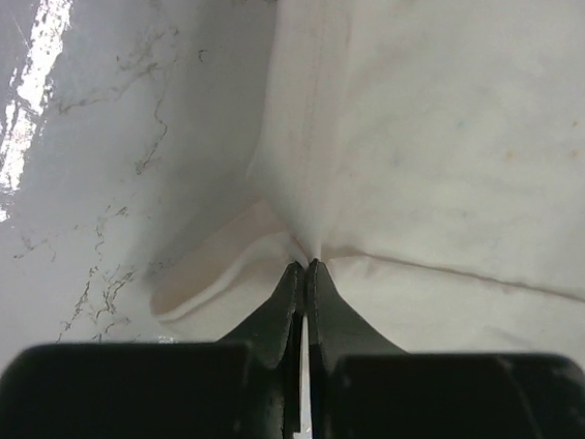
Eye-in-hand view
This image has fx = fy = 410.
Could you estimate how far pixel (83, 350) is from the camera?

Its depth is about 0.036 meters.

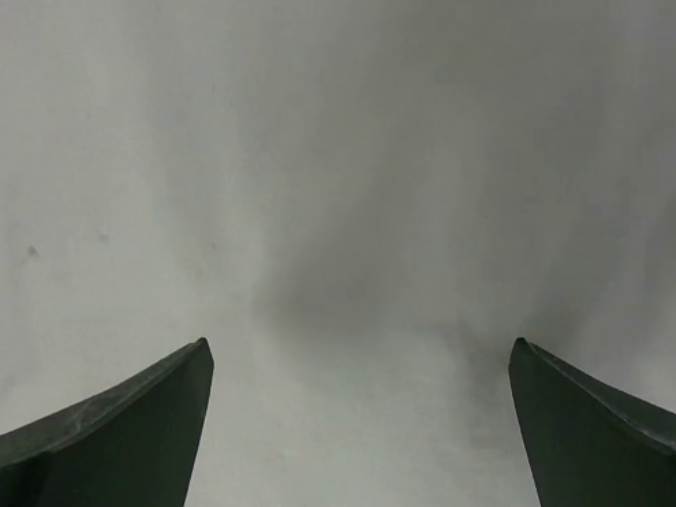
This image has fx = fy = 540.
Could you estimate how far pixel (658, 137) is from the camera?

Its depth is about 0.130 meters.

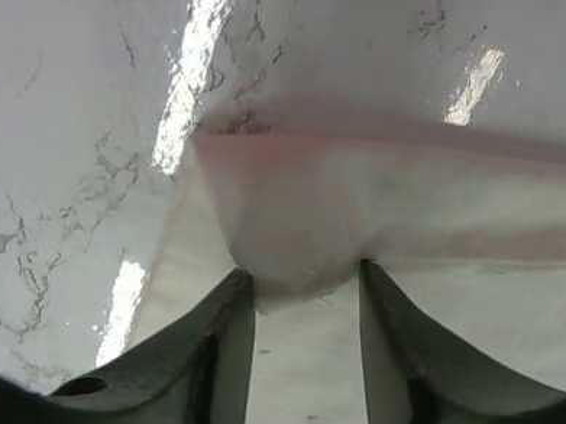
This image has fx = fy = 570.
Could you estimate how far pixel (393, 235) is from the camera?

Its depth is about 0.144 meters.

